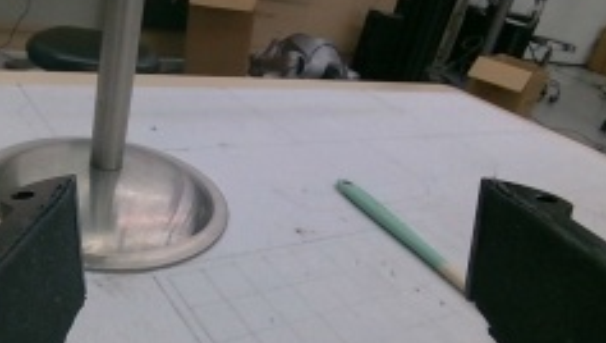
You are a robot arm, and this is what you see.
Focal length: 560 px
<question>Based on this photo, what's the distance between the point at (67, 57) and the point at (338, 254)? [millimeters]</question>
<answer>1060</answer>
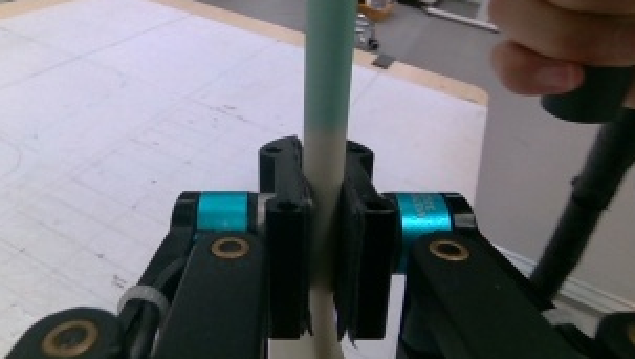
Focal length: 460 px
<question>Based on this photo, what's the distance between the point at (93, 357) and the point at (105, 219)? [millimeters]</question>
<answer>227</answer>
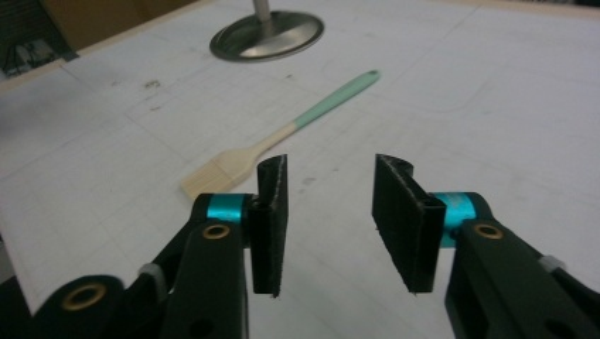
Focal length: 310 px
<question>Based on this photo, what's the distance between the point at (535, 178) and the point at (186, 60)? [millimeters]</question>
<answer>367</answer>
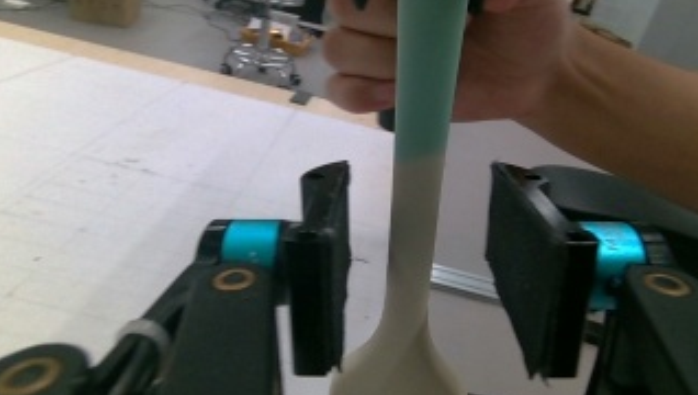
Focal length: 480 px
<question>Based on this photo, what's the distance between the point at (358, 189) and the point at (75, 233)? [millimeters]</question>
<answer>207</answer>
